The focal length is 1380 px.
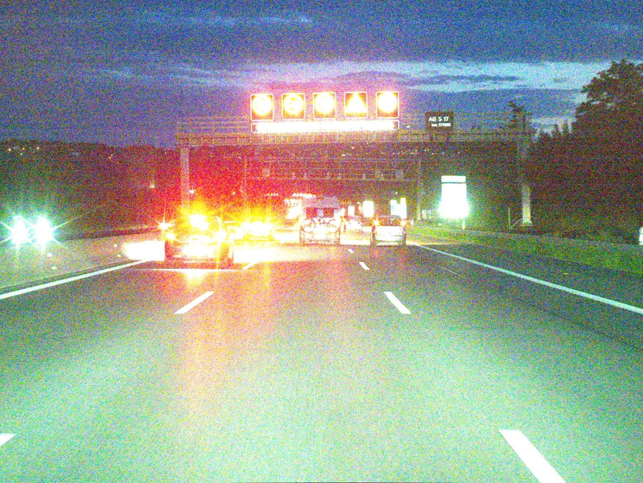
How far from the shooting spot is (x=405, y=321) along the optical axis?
767 inches

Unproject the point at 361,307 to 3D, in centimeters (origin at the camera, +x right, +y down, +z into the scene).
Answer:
(66, 107, 2255)

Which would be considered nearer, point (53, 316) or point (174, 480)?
point (174, 480)

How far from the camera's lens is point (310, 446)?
29.9ft

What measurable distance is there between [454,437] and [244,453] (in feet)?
5.43

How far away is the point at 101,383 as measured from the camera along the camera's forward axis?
1230cm

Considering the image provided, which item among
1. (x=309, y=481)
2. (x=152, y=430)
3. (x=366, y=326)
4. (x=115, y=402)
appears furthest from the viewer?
(x=366, y=326)

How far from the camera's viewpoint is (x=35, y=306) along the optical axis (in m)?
22.0

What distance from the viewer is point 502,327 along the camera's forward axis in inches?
733

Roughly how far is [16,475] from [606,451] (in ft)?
12.3

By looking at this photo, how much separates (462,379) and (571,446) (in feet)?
12.2

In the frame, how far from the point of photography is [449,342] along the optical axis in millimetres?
16421

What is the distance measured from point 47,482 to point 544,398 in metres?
5.06

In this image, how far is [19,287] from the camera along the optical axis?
89.3ft

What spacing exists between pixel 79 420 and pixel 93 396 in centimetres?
130

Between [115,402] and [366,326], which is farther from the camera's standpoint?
[366,326]

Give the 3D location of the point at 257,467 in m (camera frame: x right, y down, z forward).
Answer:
(-0.39, 1.35, 8.34)

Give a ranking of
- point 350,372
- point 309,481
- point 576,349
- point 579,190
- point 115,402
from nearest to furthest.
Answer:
point 309,481 → point 115,402 → point 350,372 → point 576,349 → point 579,190

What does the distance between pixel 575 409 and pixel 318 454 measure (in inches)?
118

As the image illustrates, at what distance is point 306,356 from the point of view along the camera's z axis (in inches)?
574

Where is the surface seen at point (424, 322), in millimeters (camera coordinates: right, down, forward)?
(1455, 1130, 19436)

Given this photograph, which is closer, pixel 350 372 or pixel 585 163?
pixel 350 372

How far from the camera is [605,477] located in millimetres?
8024
